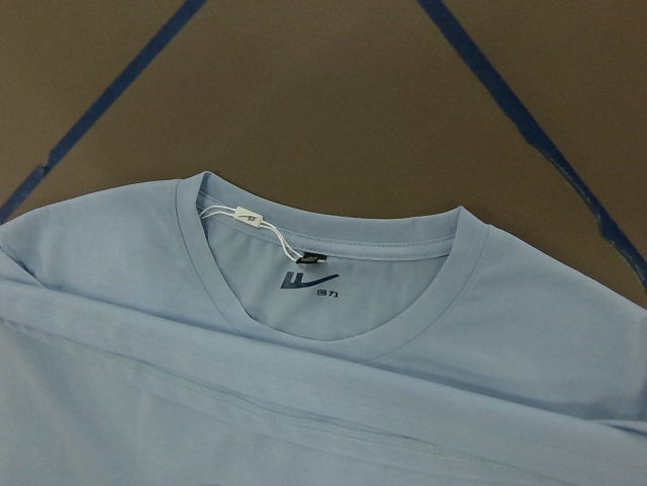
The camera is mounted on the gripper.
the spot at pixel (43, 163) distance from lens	331 mm
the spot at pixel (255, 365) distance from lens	312 mm
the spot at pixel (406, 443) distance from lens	292 mm
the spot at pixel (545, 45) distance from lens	245 mm
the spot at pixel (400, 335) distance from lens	287 mm
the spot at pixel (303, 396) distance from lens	307 mm
